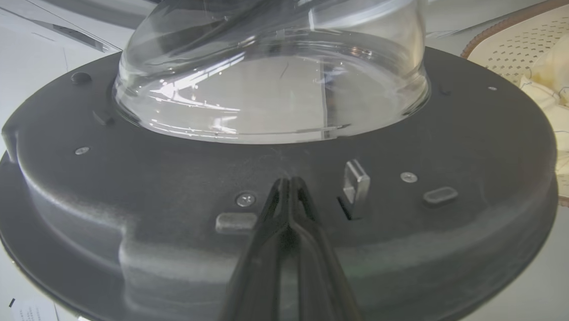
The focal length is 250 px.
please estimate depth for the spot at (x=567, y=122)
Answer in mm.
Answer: 283 millimetres
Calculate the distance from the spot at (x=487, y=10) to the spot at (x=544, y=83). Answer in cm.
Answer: 12.7 centimetres
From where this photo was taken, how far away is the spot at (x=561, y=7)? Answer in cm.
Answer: 25.9 centimetres
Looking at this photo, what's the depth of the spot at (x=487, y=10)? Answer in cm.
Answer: 33.3 centimetres
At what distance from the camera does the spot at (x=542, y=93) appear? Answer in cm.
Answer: 31.1 centimetres
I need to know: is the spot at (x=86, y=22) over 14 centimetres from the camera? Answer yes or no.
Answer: Yes
